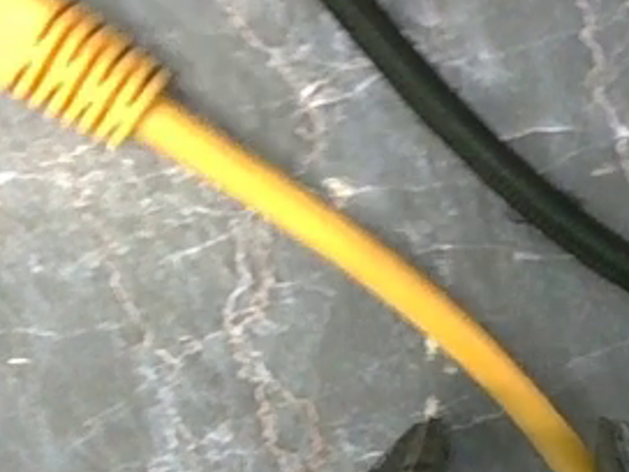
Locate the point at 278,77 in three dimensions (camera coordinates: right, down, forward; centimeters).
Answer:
(-0.4, -2.1, 13.9)

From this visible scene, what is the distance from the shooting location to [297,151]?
141 millimetres

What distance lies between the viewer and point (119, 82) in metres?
0.134

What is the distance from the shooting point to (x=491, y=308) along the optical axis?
0.145 metres

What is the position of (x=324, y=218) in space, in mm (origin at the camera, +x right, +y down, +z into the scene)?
(2, -2, 139)

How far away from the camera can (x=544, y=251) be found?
142mm

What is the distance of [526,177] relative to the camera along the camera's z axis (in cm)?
13.5

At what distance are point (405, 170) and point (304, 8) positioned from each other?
0.082ft

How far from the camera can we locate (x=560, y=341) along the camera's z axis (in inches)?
5.74

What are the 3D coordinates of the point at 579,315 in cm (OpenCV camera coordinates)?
(3.9, 1.2, 14.5)

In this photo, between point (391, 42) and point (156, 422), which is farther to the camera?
point (156, 422)

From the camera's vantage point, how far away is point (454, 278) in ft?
0.473

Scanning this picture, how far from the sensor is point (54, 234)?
0.480 feet

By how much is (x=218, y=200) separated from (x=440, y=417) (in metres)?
0.045

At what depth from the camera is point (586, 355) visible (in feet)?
0.479

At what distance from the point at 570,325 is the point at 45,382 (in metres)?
0.076

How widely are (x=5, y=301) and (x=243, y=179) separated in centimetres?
3.9

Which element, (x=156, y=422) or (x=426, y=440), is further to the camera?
(x=156, y=422)

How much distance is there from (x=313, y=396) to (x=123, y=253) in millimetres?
33
